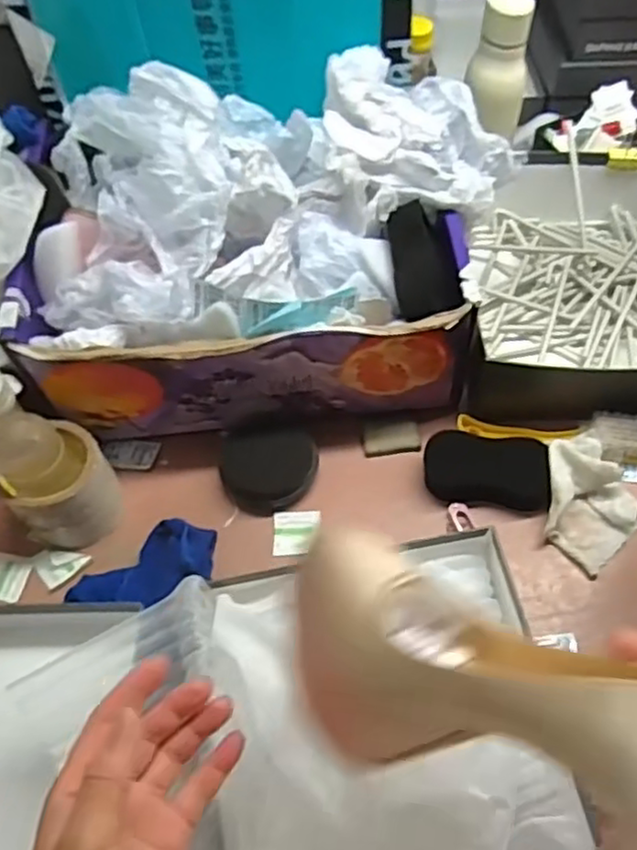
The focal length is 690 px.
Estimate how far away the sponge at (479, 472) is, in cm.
67.2
